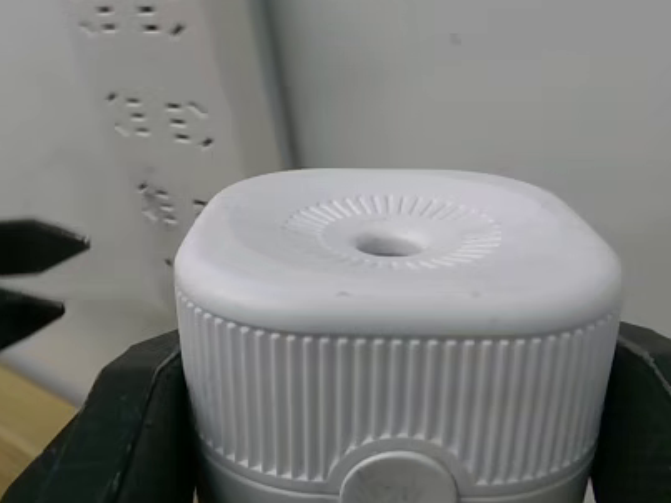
How far does the camera sit from the mosquito repellent heater at column 398, row 357? Reply in plain English.
Answer: Depth: 66mm.
What's the camera depth reading for the point at column 282, row 300? Reply in plain English.
Answer: I'd estimate 67mm.
For the point at column 195, row 177 and the point at column 402, row 205, which is farther from the camera? Reply in plain English.
Answer: Probably the point at column 195, row 177.
Is the point at column 137, row 0 at less than 400mm from the camera? Reply YES or NO.
Answer: YES
Next, the distance between the mosquito repellent heater at column 398, row 357 and the point at column 262, row 124. Reply in plain English.
Answer: They're about 168mm apart.
Guess how far the point at column 262, row 124 is from the lens. Reply in plain English.
Answer: Roughly 223mm from the viewpoint.
